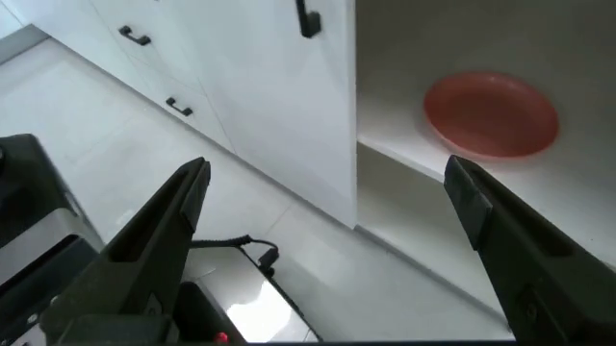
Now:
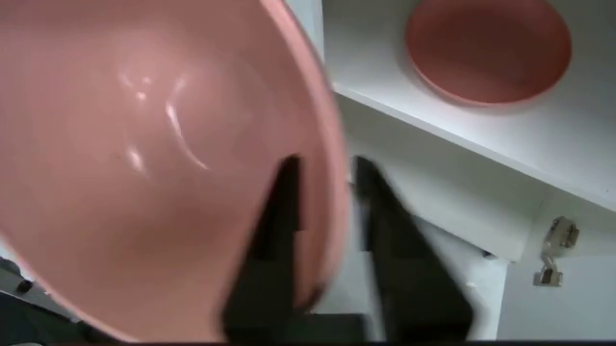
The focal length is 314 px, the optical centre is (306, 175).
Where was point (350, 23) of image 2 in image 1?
[383, 95]
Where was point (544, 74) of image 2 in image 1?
[537, 140]
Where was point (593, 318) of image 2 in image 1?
out of view
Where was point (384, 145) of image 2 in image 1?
[412, 205]
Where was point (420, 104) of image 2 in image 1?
[433, 157]
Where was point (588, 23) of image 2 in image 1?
[579, 106]
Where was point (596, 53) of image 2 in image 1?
[586, 129]
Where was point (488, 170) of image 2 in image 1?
hidden
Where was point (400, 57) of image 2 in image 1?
[420, 121]
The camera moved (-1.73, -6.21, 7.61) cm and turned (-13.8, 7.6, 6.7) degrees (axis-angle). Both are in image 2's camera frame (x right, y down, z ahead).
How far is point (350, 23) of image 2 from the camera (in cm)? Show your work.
In image 1: (383, 95)
Lens distortion: small
Corrected for the turn = (383, 95) rotated by (13.8, -7.6, -6.7) degrees = (330, 3)
Parallax in x = 330 - 350 = -20 px
Pixels from centre = 330 - 306 = 24 px
Depth = (focal length · move right - pixels from centre · move ahead) / parallax = (314 · (-1.73) - 24 · 7.61) / (-20) = (-543.22 - 182.64) / (-20) = -725.86 / (-20) = 36.3 cm
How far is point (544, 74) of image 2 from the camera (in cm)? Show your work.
In image 1: (537, 140)
Lens distortion: small
Corrected for the turn = (537, 140) rotated by (13.8, -7.6, -6.7) degrees = (481, 42)
Parallax in x = 481 - 544 = -63 px
Pixels from centre = 481 - 306 = 175 px
Depth = (focal length · move right - pixels from centre · move ahead) / parallax = (314 · (-1.73) - 175 · 7.61) / (-63) = (-543.22 - 1331.75) / (-63) = -1874.97 / (-63) = 29.8 cm
